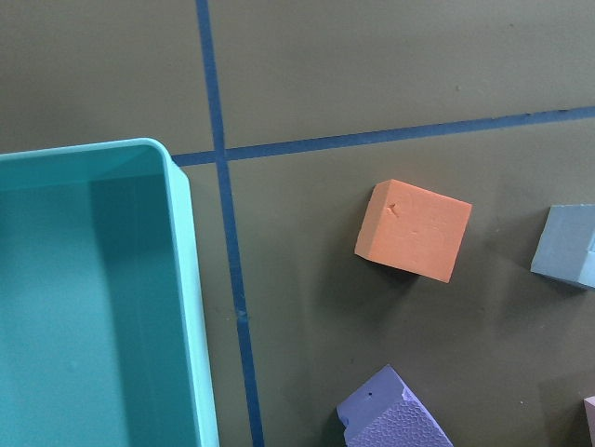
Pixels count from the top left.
The distance between the camera and the surface at (537, 160) comes out to 38 centimeters.
The surface at (179, 202) has a depth from the camera of 30 centimeters.
In this image, the depth of the surface at (350, 208) is roughly 37 centimeters.
Measured from the camera, the surface at (432, 148) is 37 centimeters away.
The surface at (230, 89) sits 36 centimeters from the camera.
From where the picture was taken, the surface at (406, 68) is about 37 centimeters away.
The distance between the camera and the surface at (271, 92) comes out to 36 centimeters.
